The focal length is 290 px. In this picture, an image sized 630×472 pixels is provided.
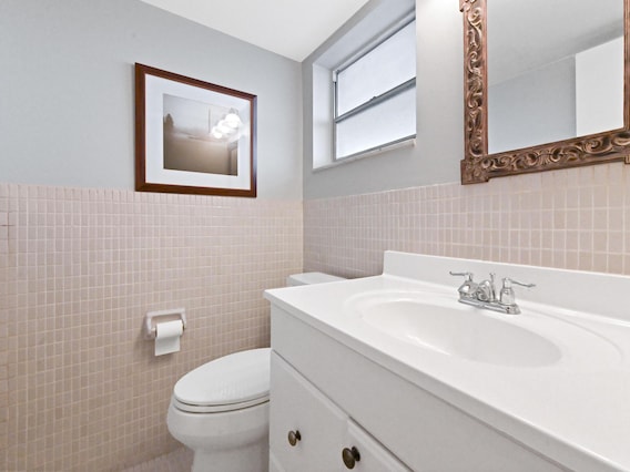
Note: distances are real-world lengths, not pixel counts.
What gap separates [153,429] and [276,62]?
6.80 ft

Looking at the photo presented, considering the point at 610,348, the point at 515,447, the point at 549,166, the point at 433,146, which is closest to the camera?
the point at 515,447

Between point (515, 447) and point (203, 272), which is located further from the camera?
point (203, 272)

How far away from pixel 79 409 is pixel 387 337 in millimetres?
1463

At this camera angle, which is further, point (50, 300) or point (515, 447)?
point (50, 300)

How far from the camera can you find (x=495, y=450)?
13.0 inches

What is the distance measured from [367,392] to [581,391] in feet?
1.00

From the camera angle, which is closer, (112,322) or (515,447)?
(515,447)

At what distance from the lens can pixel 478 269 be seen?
2.87ft

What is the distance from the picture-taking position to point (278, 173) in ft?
5.82

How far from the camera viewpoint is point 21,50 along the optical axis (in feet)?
3.83

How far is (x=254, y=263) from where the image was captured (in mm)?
1687

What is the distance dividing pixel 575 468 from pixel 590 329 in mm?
453

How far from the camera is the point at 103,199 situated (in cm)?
131

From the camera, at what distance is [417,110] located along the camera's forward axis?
1.12m

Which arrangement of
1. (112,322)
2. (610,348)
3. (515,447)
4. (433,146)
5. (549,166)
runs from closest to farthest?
1. (515,447)
2. (610,348)
3. (549,166)
4. (433,146)
5. (112,322)

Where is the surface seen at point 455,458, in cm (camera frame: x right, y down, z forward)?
(19, 29, 37)

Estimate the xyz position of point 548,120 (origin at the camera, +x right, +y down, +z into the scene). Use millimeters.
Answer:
(636, -315, 752)

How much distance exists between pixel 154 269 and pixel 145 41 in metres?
1.07

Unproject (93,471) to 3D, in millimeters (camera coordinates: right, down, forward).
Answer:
(-954, 1021, 1297)

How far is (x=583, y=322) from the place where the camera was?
610mm

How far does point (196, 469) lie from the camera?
3.49 ft

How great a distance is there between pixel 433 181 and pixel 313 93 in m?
1.05
